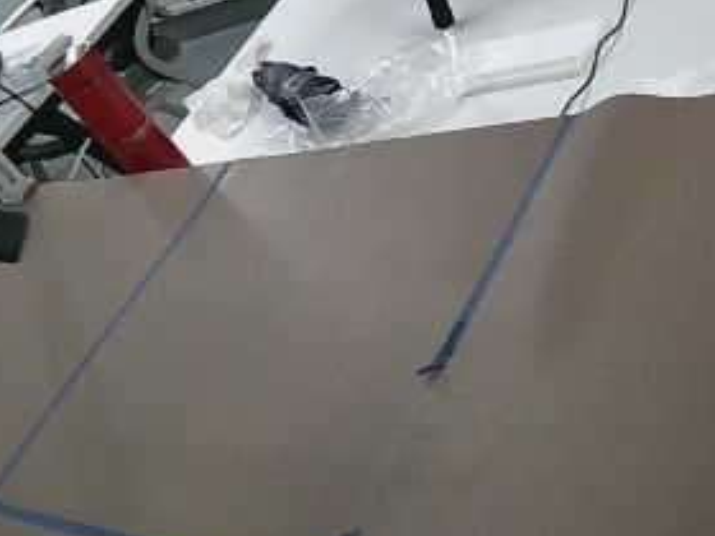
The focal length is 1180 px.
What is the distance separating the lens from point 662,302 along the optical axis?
0.69m

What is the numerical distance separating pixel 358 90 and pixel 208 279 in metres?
0.36

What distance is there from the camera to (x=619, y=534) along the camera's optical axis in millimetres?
598

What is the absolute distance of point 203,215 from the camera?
1118mm

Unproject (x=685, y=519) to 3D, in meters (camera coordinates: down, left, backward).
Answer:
(0.120, -0.157, -0.582)

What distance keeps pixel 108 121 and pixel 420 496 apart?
0.76 meters

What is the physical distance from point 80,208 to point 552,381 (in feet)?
2.46

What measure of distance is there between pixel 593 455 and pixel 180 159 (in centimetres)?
82.8

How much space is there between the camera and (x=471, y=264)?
821 millimetres

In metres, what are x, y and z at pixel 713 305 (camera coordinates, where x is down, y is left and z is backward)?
(0.020, -0.198, -0.668)

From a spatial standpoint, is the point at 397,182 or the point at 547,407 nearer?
the point at 547,407

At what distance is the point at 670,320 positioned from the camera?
0.68 meters

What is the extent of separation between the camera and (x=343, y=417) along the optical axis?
2.573 ft

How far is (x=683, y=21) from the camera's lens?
3.529ft

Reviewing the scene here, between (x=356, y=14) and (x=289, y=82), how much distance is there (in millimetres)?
184

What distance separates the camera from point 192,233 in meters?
1.10

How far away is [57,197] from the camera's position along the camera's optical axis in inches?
53.87

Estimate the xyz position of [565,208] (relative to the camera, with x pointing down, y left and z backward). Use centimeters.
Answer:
(-4.1, -14.1, -80.4)

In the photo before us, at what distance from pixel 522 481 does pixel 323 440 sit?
0.545ft
